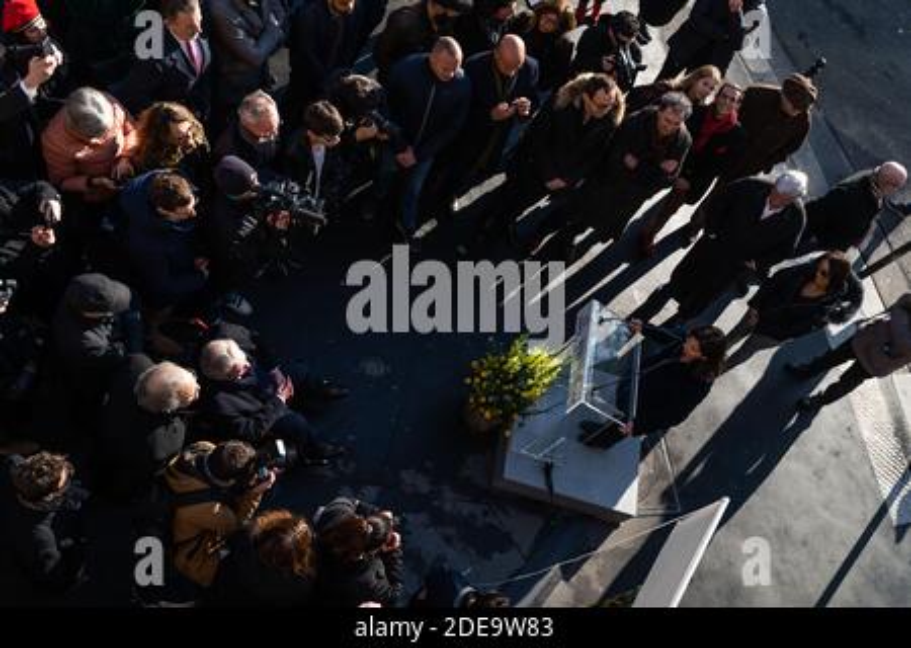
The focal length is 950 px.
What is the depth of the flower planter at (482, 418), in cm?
727.0
